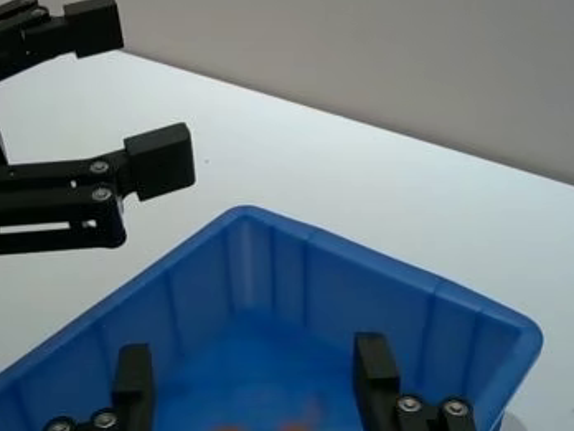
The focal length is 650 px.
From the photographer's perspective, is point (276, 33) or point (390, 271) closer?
point (390, 271)

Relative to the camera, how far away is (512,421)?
34.4 centimetres

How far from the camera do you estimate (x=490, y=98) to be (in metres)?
0.53

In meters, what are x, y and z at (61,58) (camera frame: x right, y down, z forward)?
(-0.263, -0.183, 0.735)

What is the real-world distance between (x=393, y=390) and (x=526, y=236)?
13.28 inches

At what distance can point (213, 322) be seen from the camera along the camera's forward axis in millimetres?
378

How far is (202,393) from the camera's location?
34.9 centimetres

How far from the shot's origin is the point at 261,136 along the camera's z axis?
0.59 meters

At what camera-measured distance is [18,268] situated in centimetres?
44.8

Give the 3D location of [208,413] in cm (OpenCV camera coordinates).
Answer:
(-4.1, 10.3, 33.9)

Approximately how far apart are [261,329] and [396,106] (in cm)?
28.2

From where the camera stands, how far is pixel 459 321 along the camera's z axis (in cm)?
31.5

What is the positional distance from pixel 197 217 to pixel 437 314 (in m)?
0.23

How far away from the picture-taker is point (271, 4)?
0.61 m

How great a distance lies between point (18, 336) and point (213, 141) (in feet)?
0.84

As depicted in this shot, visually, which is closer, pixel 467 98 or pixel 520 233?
pixel 520 233

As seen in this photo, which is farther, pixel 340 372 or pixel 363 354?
pixel 340 372

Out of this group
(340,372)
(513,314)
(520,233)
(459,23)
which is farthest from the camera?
(459,23)

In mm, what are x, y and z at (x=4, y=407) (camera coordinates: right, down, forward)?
(-120, 81, 269)

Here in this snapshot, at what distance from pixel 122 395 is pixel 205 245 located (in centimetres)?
20.1

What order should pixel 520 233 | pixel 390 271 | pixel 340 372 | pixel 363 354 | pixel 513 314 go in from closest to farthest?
pixel 363 354
pixel 513 314
pixel 390 271
pixel 340 372
pixel 520 233

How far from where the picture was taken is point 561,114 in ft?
1.65
